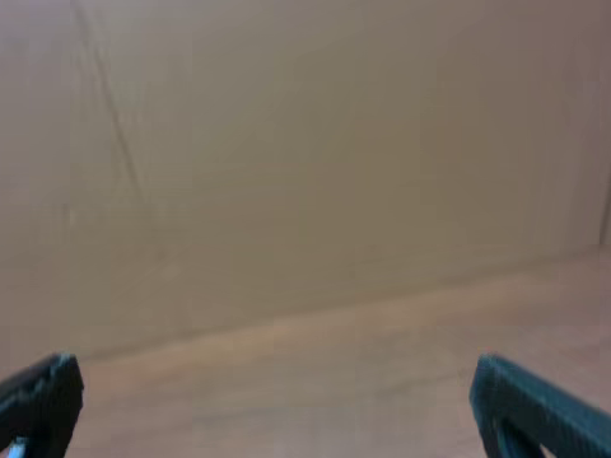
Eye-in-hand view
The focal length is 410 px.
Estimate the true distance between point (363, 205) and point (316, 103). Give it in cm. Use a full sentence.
The estimated distance from point (316, 103) to point (363, 205) is 15.7 centimeters.
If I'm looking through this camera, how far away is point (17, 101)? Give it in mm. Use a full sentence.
The range from the camera to point (17, 101) is 441 millimeters.
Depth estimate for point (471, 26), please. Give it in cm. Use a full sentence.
Looking through the camera, point (471, 26) is about 49.3 centimeters away.
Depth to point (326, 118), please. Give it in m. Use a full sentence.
Seen from the camera, point (326, 118) lies at a depth of 0.515 meters.
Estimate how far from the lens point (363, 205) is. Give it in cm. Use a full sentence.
The camera sees point (363, 205) at a depth of 58.0 centimeters.
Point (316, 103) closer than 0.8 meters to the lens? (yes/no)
Yes
